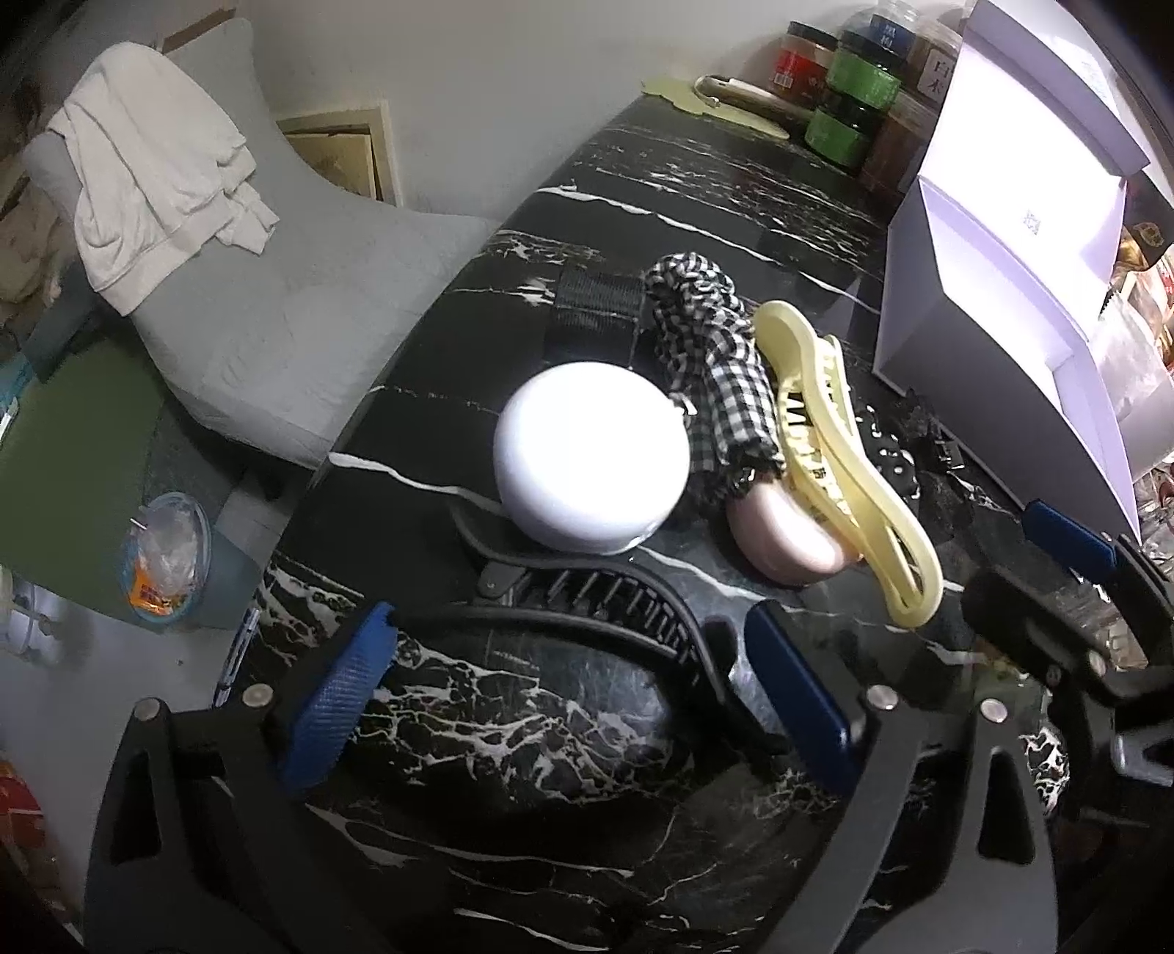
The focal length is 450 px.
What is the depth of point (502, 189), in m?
0.64
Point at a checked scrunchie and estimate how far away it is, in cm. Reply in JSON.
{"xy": [716, 353], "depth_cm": 12.8}
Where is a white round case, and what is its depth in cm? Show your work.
Location: (591, 459)
Edges: (493, 451), (689, 464)
Span in the image = sqrt((689 - 493)^2 + (464 - 451)^2) = 196 px
Physical span ≈ 4.8 cm
Distance = focal length * physical span / span in the image = 450 * 4.8 / 196 = 11.0 cm
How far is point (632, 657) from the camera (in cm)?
11.6
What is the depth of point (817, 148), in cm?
32.4
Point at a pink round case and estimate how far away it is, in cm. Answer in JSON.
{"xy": [782, 536], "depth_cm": 11.4}
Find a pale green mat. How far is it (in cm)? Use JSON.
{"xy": [675, 95], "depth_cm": 35.4}
